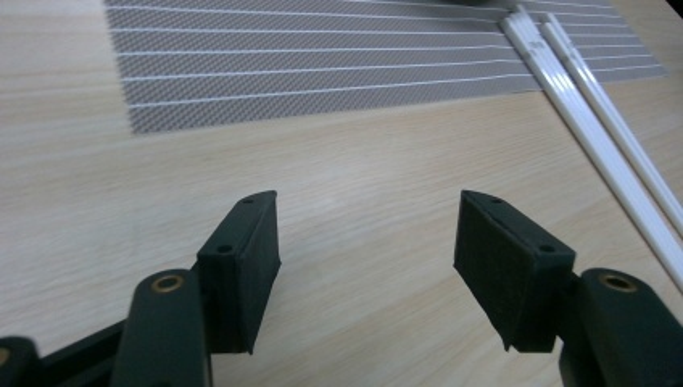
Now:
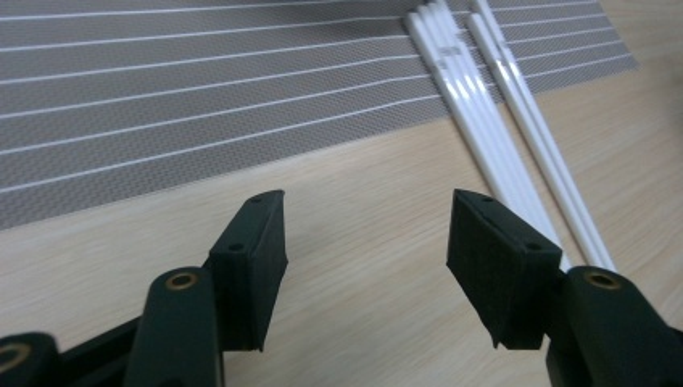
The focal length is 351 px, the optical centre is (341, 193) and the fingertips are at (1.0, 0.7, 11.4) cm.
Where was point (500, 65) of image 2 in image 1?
[571, 58]
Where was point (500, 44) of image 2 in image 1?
[568, 44]
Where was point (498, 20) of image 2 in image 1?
[563, 28]
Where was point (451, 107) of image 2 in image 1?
[543, 84]
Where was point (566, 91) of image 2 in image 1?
[619, 84]
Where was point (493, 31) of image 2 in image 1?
[562, 35]
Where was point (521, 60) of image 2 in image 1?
[584, 59]
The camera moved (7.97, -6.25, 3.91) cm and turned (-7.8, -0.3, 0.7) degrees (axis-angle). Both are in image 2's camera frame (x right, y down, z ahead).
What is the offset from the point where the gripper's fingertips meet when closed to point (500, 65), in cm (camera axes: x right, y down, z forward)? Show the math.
Same point in image 1: (571, 58)
Lens distortion: small
Corrected for the turn = (571, 58) rotated by (7.8, 0.3, -0.7) degrees = (587, -4)
Parallax in x = 587 - 500 = 87 px
Pixels from centre = 587 - 341 = 246 px
Depth = (focal length * move right - pixels from centre * move ahead) / parallax = (351 * 7.97 - 246 * 3.91) / 87 = (2797.47 - 961.86) / 87 = 1835.61 / 87 = 21.1 cm
Right of the camera = (x - centre x) * depth / focal length = (500 - 341) * 21.1 / 351 = 9.6 cm
Down from the camera = (y - centre y) * depth / focal length = (65 - 193) * 21.1 / 351 = -7.7 cm
From the fingertips = (right, down, depth) - fingertips = (9.6, -7.7, 21.1) - (1.0, 0.7, 11.4) = (8.6, -8.4, 9.7) cm
If I closed now, would that point be between the fingertips? no
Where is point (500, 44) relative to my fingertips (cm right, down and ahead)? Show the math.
Same point in image 1: (568, 44)
Lens distortion: small
Corrected for the turn = (568, 44) rotated by (7.8, 0.3, -0.7) degrees = (585, -20)
Parallax in x = 585 - 500 = 85 px
Pixels from centre = 585 - 341 = 244 px
Depth = (focal length * move right - pixels from centre * move ahead) / parallax = (351 * 7.97 - 244 * 3.91) / 85 = (2797.47 - 954.04) / 85 = 1843.43 / 85 = 21.7 cm
Right of the camera = (x - centre x) * depth / focal length = (500 - 341) * 21.7 / 351 = 9.8 cm
Down from the camera = (y - centre y) * depth / focal length = (44 - 193) * 21.7 / 351 = -9.2 cm
From the fingertips = (right, down, depth) - fingertips = (9.8, -9.2, 21.7) - (1.0, 0.7, 11.4) = (8.8, -9.9, 10.3) cm
If I closed now, would that point be between the fingertips? no
